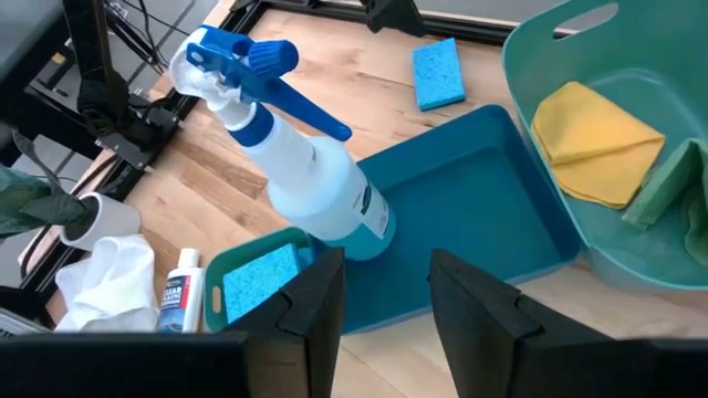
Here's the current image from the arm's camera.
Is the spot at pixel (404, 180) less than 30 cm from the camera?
No.
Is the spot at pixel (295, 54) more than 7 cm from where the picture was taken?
Yes.
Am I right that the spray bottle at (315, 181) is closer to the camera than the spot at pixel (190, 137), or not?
Yes.
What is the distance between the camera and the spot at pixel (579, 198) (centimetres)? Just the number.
38.2
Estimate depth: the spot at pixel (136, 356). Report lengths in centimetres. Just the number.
3.5
